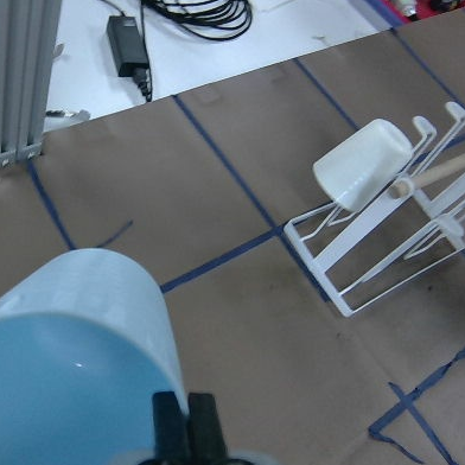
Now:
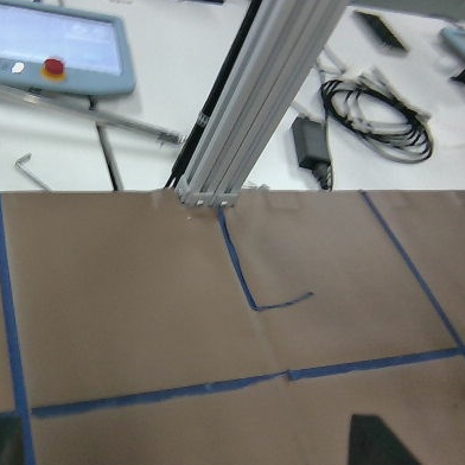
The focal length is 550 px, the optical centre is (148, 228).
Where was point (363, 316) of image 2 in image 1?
[183, 228]
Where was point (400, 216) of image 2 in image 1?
[211, 112]
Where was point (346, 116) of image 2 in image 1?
[162, 1]
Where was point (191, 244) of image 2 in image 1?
[5, 208]
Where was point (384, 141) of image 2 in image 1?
[201, 23]
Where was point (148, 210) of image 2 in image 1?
out of view
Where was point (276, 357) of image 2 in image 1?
hidden
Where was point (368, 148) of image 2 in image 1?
[186, 35]
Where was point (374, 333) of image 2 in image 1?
[194, 242]
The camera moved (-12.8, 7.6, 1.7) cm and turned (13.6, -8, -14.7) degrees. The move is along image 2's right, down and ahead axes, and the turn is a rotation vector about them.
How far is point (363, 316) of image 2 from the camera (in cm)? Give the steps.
Match in image 1: (183, 228)
Lens distortion: small
Without the rotation = (183, 228) rotated by (-13.6, 8, 14.7) degrees = (245, 381)
Disparity in x = 245 - 363 = -118 px
Pixels from centre = 245 - 148 = 97 px
Depth = (focal length * move right - pixels from centre * move ahead) / disparity = (550 * (-12.8) - 97 * 1.7) / (-118) = (-7040 - 164.9) / (-118) = -7204.9 / (-118) = 61.1 cm
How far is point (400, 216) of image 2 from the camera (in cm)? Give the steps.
Match in image 1: (211, 112)
Lens distortion: small
Without the rotation = (211, 112) rotated by (-13.6, 8, 14.7) degrees = (299, 271)
Disparity in x = 299 - 400 = -101 px
Pixels from centre = 299 - 148 = 151 px
Depth = (focal length * move right - pixels from centre * move ahead) / disparity = (550 * (-12.8) - 151 * 1.7) / (-101) = (-7040 - 256.7) / (-101) = -7296.7 / (-101) = 72.2 cm
